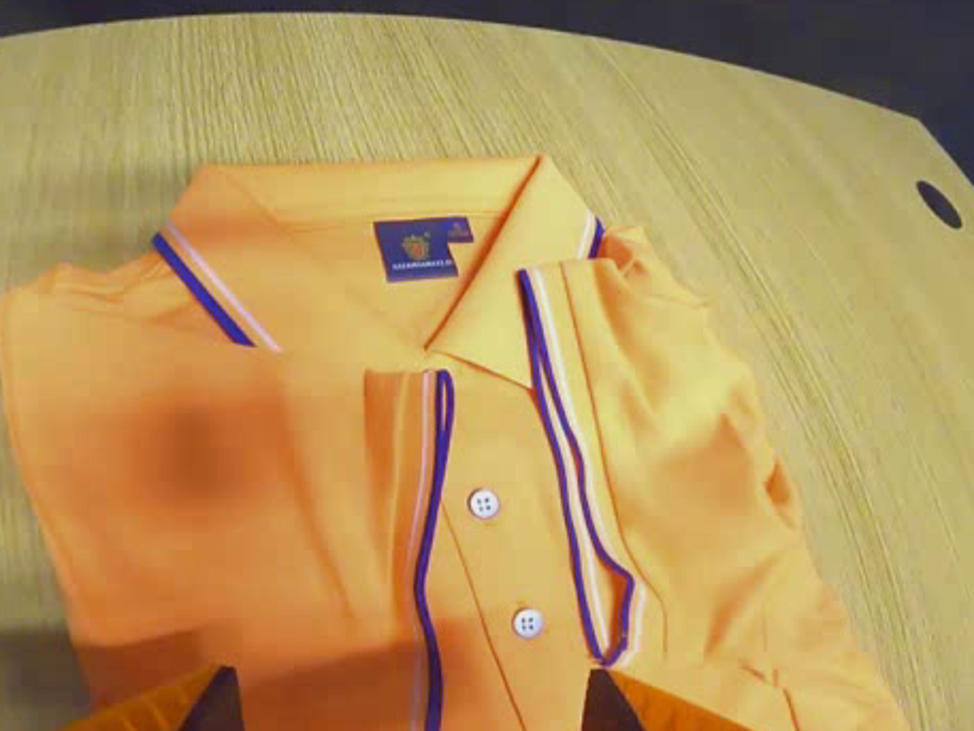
### Check whether the width of the collar at pixel x=303, y=314 is under 2 in.
No

### How far is the orange polo shirt at pixel x=408, y=484 from where the picture was taken? Report lengths in inches. Just the number.
8.5

### Find the depth of the collar at pixel x=303, y=314. Report lengths in inches. Just the number.
9.2

